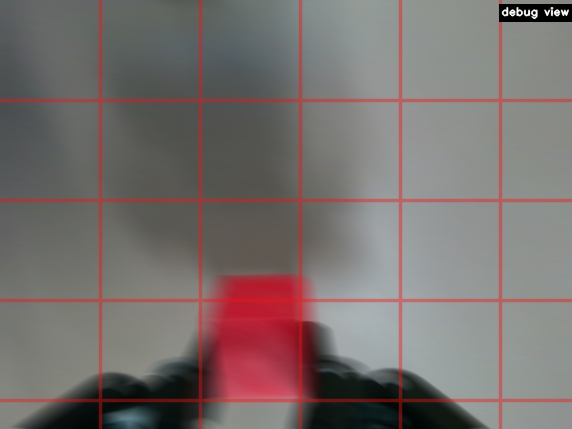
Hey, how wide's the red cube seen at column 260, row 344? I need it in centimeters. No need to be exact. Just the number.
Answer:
3
